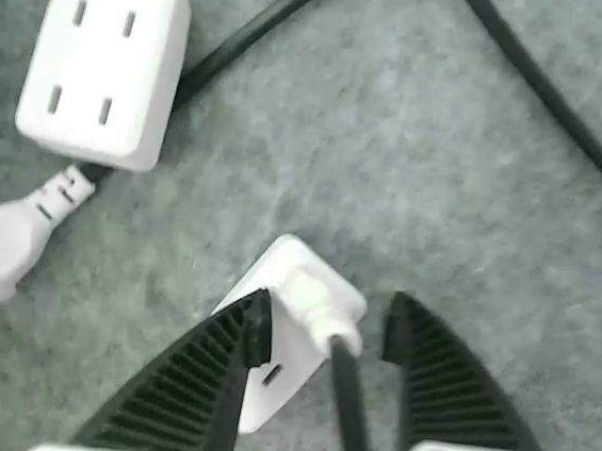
Q: From this vantage point, how far off is pixel 386,386?
(1) 0.15 meters
(2) 0.31 meters
(3) 0.63 meters
A: (1)
Q: How far is pixel 481,129 from me, looking through this camera?
(1) 0.04 meters
(2) 0.15 meters
(3) 0.07 meters
A: (2)
Q: In this image, which is closer: pixel 241,245 or pixel 217,439?
(1) pixel 241,245
(2) pixel 217,439
A: (2)
Q: How far off is pixel 134,307 from whoever took this picture?
(1) 0.14 meters
(2) 0.27 meters
A: (1)
Q: How far is pixel 534,157 from me, looking through this camera?
(1) 0.15 meters
(2) 0.23 meters
A: (1)
Q: Depth estimate for pixel 580,240, please.
(1) 0.03 meters
(2) 0.08 meters
(3) 0.15 meters
(4) 0.05 meters
A: (3)
